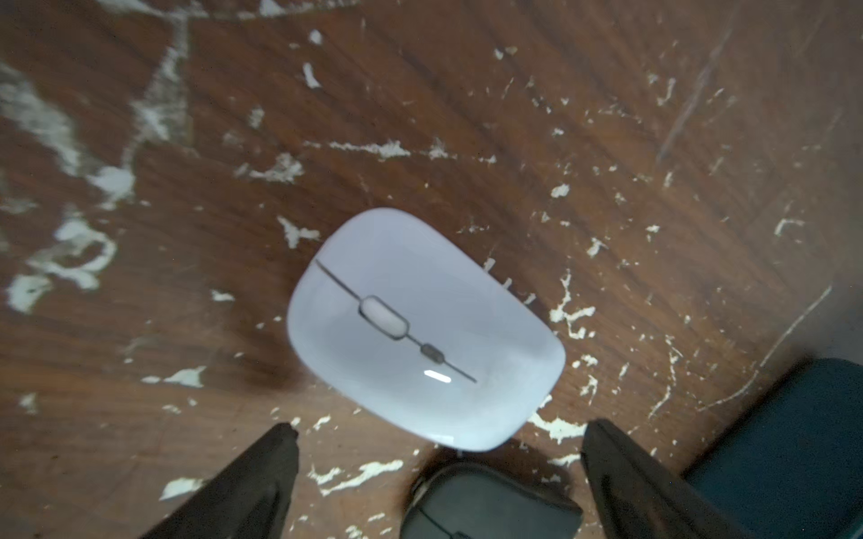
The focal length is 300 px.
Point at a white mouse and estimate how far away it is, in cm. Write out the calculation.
Pixel: (409, 330)
Edges: (369, 411), (475, 263)
Size in pixels = √((475 − 369)² + (411 − 263)²) = 182 px
True size ≈ 5.6 cm
Depth = focal length × true size / size in pixels = 300 × 5.6 / 182 = 9.2 cm
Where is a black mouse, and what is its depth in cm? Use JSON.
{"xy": [469, 502], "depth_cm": 12.6}
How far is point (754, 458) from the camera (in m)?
0.195
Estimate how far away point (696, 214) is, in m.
0.143
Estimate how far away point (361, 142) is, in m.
0.091
